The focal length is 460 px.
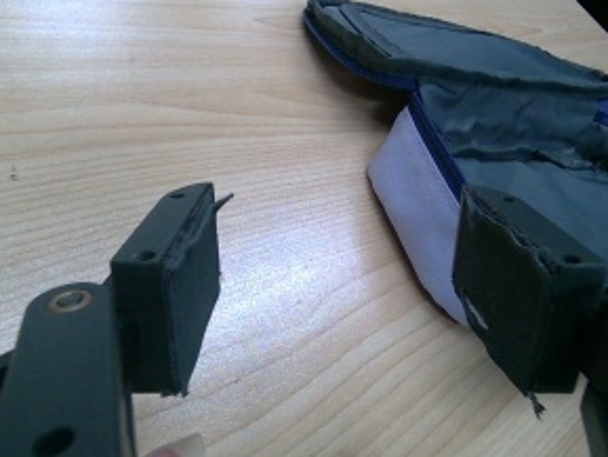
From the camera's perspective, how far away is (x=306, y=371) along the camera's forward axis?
163 mm

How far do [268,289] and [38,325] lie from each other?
0.363 feet

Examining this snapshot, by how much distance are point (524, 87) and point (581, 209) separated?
0.085 m

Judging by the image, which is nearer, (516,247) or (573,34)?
(516,247)

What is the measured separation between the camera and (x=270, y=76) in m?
0.239

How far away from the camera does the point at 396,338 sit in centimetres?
18.6

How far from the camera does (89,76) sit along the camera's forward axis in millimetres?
192

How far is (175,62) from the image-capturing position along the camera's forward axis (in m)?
0.217

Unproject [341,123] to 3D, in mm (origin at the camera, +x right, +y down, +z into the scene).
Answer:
(20, -56, 243)

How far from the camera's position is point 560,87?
0.275 m

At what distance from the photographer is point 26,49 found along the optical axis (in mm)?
187

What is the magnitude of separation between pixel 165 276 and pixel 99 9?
194mm

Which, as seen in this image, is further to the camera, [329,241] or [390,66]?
[390,66]

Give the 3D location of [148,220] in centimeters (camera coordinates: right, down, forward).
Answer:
(-3.0, -0.2, 8.9)

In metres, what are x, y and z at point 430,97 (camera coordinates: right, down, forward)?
(0.066, -0.069, 0.238)

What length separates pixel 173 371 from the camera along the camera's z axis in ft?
0.264

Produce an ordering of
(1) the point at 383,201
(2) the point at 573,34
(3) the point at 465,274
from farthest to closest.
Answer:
1. (2) the point at 573,34
2. (1) the point at 383,201
3. (3) the point at 465,274

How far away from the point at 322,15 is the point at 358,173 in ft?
0.317

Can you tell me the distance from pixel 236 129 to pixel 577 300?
0.546 feet

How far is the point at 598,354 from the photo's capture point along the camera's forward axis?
0.074m

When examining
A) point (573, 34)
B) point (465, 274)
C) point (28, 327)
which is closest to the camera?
point (28, 327)

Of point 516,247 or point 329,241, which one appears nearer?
point 516,247

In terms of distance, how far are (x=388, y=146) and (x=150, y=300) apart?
0.166 meters
